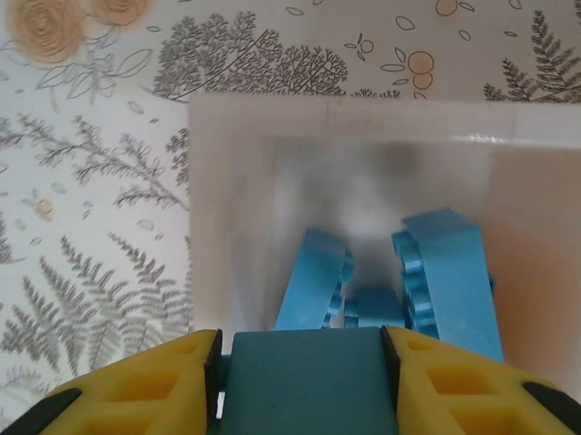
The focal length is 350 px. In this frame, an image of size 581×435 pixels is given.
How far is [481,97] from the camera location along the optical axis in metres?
0.15

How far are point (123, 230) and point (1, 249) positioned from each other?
0.08 m

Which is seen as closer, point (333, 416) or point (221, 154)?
point (333, 416)

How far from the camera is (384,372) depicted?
77mm

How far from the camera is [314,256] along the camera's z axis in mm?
143

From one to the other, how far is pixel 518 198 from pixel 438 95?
2.34 inches

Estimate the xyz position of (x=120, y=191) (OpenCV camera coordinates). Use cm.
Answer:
(-9.1, -1.4, 18.4)

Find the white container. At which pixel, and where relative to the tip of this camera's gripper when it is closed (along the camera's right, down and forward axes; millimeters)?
[345, 118], offset (11, -59, -5)

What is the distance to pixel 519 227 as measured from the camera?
16.3 centimetres

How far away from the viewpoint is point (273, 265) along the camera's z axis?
0.18 metres

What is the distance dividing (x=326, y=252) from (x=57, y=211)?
0.15 metres

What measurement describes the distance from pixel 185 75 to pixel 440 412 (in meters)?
0.17

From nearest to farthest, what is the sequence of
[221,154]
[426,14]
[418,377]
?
1. [418,377]
2. [221,154]
3. [426,14]

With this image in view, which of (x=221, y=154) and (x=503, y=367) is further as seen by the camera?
(x=221, y=154)

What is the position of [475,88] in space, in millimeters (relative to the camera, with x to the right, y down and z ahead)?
(79, -57, 153)

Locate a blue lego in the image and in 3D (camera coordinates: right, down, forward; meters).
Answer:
(309, 385), at (0.003, 0.035, 0.074)

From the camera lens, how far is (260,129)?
0.09 meters

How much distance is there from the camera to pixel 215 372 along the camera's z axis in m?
0.08

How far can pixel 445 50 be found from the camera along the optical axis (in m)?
0.15
